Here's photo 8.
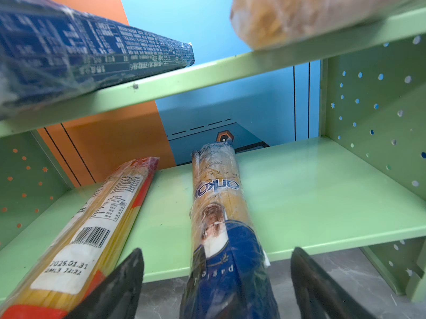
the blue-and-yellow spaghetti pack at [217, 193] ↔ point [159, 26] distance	32.7 centimetres
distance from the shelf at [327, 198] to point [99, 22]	24.1 centimetres
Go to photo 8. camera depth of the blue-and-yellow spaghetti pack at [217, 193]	18.9 centimetres
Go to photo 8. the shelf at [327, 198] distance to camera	19.5 centimetres
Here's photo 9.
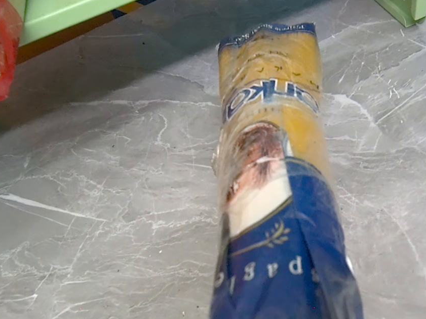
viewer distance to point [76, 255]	30.0 centimetres
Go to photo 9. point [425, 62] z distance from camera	29.1 centimetres
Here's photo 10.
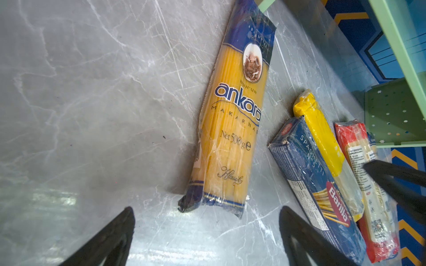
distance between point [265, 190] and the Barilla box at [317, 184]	7.8 centimetres
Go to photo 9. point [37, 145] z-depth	41.1 centimetres
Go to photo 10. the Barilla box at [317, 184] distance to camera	21.9 centimetres
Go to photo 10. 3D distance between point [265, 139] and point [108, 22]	23.1 centimetres
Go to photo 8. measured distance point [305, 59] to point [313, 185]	16.7 centimetres
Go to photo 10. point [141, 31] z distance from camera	15.7 centimetres
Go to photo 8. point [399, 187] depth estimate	18.4 centimetres
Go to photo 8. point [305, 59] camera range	9.1 centimetres
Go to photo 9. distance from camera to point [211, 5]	48.2 centimetres
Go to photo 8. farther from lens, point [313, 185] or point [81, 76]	Point [313, 185]
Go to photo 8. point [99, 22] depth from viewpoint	10.2 centimetres
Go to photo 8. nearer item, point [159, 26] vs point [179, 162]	Point [159, 26]
